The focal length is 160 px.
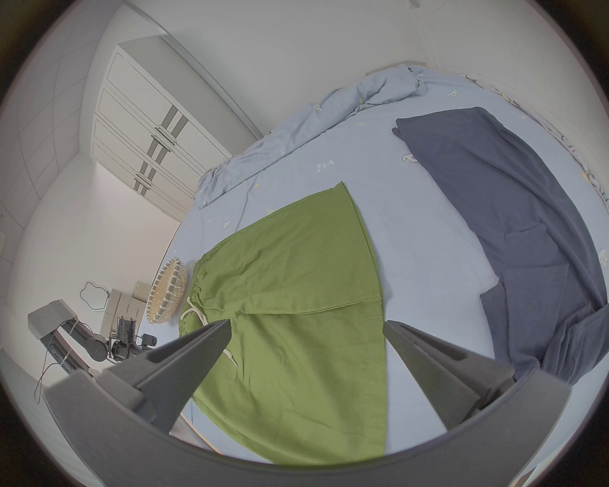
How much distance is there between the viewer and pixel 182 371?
1.76 inches

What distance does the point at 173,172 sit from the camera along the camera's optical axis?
130.6 cm

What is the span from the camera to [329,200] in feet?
1.107

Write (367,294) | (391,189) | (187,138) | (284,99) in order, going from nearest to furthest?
(367,294) < (391,189) < (187,138) < (284,99)

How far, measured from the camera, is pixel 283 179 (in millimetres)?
508

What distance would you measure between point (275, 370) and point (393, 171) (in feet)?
1.348

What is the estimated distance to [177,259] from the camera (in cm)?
51.7

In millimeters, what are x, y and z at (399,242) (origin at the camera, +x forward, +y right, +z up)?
(221, 139, 2)

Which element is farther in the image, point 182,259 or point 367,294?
point 182,259

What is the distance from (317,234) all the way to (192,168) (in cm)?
162.4

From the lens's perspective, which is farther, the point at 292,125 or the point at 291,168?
the point at 292,125

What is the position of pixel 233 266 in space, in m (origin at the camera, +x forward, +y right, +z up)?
(0.375, -0.170, -0.054)

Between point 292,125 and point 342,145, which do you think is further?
point 292,125

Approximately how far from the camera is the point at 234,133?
4.099 ft

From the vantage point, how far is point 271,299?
0.252 metres

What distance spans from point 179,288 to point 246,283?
1.054ft

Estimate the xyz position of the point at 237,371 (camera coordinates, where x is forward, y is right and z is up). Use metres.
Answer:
(0.237, -0.120, -0.228)

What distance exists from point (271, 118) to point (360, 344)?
1.819 m

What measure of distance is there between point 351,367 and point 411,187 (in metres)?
0.294

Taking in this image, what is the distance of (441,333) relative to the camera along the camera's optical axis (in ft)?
0.450

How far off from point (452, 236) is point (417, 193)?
3.86 inches

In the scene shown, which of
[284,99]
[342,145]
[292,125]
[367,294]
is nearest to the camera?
[367,294]

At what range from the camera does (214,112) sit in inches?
41.64
